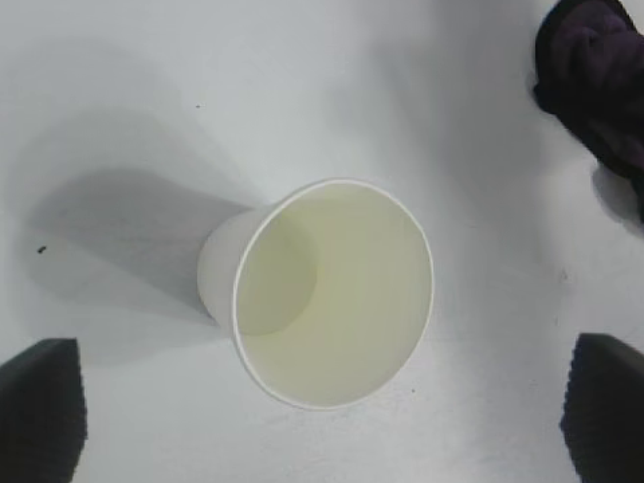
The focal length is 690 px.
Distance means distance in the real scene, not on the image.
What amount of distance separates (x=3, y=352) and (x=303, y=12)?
6.56 inches

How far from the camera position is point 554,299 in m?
0.34

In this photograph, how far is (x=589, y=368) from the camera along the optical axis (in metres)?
0.11

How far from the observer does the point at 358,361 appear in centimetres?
23.8

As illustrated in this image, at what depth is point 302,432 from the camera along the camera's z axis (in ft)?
0.94

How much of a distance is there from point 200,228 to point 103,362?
2.32 inches

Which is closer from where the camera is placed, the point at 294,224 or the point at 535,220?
the point at 294,224

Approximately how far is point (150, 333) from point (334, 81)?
12.3 cm

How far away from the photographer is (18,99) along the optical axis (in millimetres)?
234

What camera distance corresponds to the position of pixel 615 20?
0.32 m

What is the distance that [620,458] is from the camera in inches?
4.15

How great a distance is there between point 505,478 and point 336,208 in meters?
0.17

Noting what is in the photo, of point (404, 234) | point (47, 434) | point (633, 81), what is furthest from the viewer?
point (633, 81)

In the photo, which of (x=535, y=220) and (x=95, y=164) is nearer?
(x=95, y=164)

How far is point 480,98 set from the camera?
313 mm

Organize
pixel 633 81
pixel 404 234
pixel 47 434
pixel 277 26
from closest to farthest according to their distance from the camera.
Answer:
pixel 47 434 < pixel 404 234 < pixel 277 26 < pixel 633 81

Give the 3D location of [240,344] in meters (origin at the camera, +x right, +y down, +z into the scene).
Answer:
(-0.025, 0.032, 0.215)

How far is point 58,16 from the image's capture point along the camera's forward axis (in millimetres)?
237

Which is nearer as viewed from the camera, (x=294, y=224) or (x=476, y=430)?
(x=294, y=224)

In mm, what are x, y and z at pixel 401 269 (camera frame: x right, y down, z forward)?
(27, 9, 236)

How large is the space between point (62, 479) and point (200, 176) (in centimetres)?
15.8

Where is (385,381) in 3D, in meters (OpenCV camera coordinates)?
(0.021, 0.045, 0.225)

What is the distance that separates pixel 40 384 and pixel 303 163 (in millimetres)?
183
